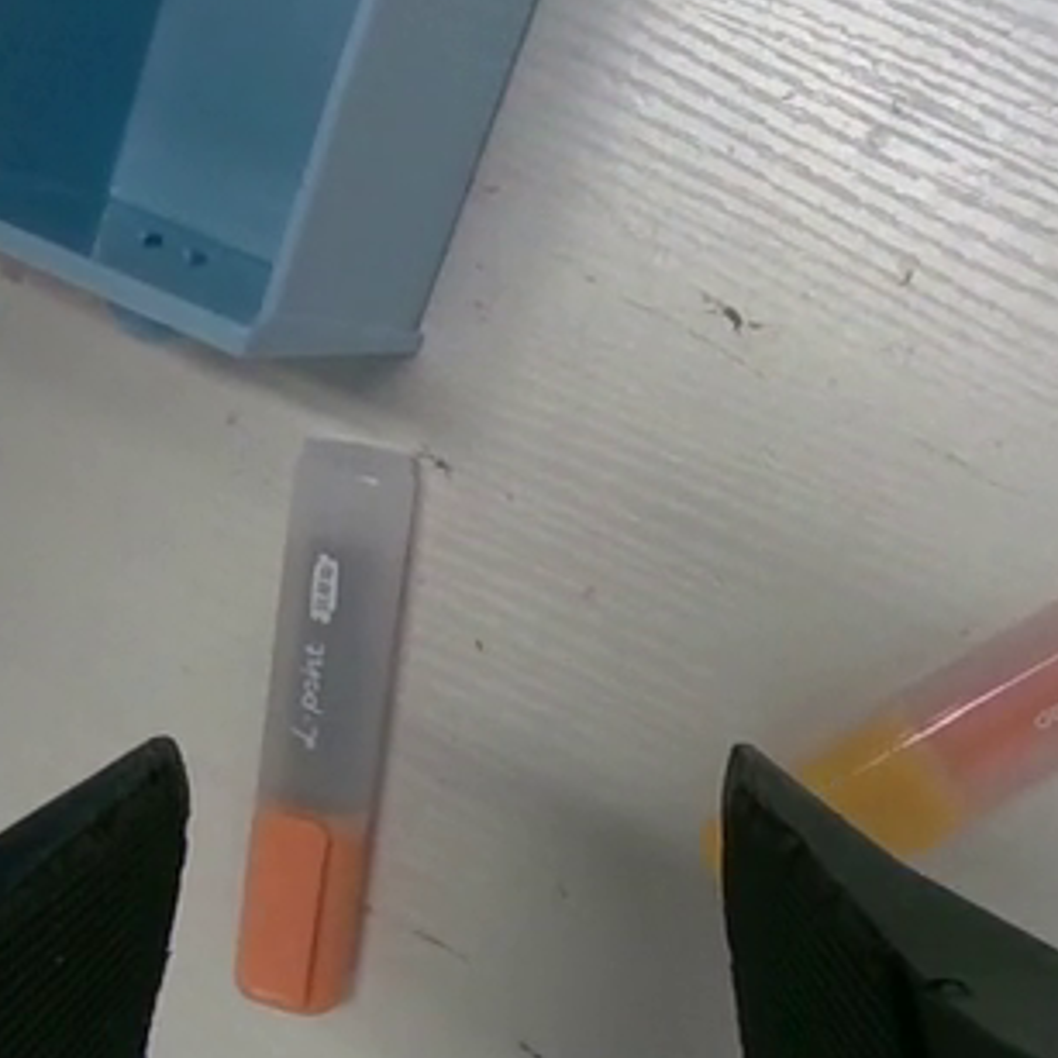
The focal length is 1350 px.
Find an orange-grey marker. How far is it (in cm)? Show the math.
Pixel: (349, 546)
Edges: (291, 1007), (361, 446)
Apparent size = √((361 - 291)² + (1007 - 446)²) = 565 px
True size ≈ 11.4 cm
Depth = focal length · true size / apparent size = 1350 · 11.4 / 565 = 27.2 cm
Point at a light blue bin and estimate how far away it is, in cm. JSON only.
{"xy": [205, 15], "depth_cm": 25.3}
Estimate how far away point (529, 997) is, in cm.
27.6
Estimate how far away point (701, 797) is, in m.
0.259
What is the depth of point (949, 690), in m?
0.236
